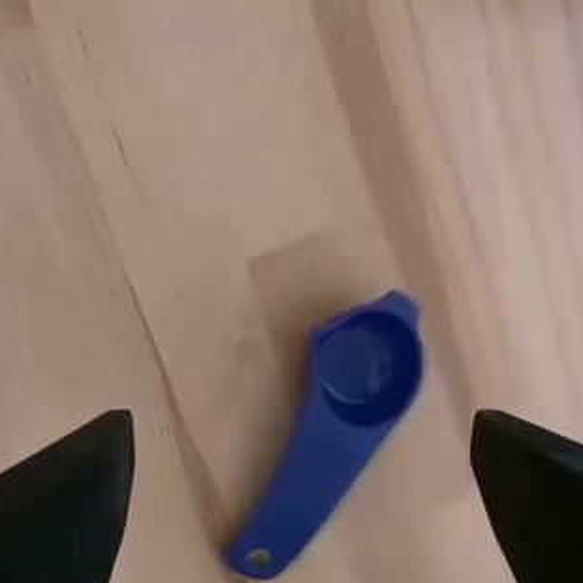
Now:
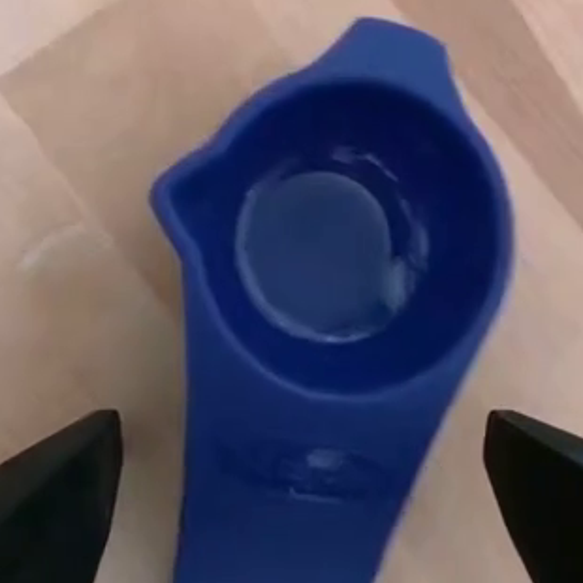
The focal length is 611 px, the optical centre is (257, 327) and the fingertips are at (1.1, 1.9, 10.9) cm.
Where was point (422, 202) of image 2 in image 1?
[392, 356]
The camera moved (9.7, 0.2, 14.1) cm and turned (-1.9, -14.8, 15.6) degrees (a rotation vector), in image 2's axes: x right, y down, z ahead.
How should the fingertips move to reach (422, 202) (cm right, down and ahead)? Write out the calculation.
Same point in image 1: (392, 356)
Lens distortion: small
With the camera's turn undone = (392, 356) rotated by (1.9, 14.8, -15.6) degrees = (570, 274)
Shift in x = 570 - 422 = 148 px
Pixels from centre = 570 - 257 = 313 px
Depth = (focal length * move right - pixels from centre * move ahead) / shift = (611 * 9.7 - 313 * 14.1) / 148 = (5926.7 - 4413.3) / 148 = 1513.4 / 148 = 10.2 cm
Right of the camera = (x - centre x) * depth / focal length = (422 - 257) * 10.2 / 611 = 2.8 cm
Down from the camera = (y - centre y) * depth / focal length = (202 - 327) * 10.2 / 611 = -2.1 cm
Offset = (right, down, depth) - fingertips = (2.8, -2.1, 10.2) - (1.1, 1.9, 10.9) = (1.7, -4.0, -0.7) cm
Between the fingers? no
